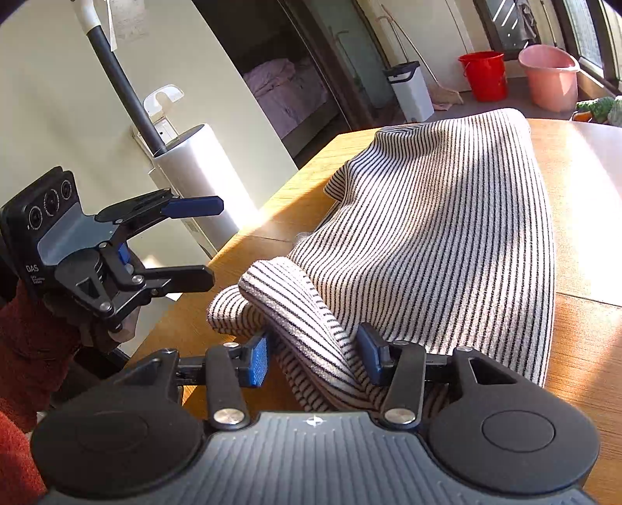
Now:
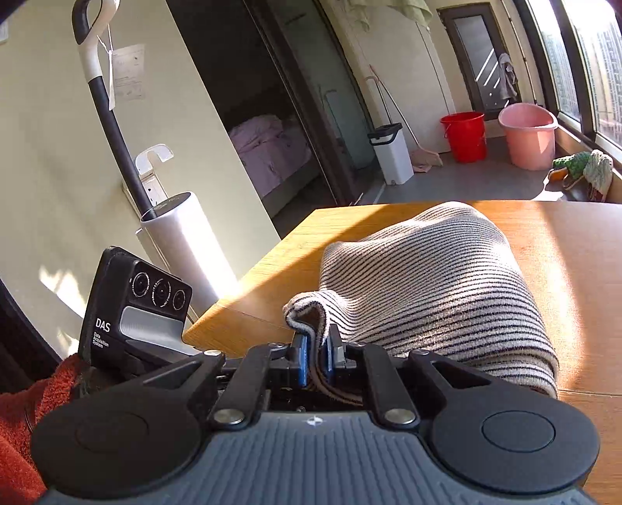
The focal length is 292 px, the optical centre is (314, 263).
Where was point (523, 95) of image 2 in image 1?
[542, 37]
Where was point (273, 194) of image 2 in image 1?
[292, 135]
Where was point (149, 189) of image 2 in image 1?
[160, 132]
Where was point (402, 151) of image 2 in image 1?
[421, 89]
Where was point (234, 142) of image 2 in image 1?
[249, 86]
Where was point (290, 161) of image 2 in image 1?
[306, 102]
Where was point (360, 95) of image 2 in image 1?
[373, 35]
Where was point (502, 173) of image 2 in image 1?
[524, 112]
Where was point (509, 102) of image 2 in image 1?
[529, 43]
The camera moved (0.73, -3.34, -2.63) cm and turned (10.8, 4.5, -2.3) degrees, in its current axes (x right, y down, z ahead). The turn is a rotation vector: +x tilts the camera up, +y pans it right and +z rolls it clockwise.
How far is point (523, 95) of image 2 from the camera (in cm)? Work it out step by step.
Match in image 1: (542, 37)
Lens distortion: too large to triangulate
Depth by eye ≈ 145.9 cm
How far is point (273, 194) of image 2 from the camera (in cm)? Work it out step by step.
Match in image 1: (292, 135)
Lens distortion: too large to triangulate
Depth by eye ≈ 200.8 cm
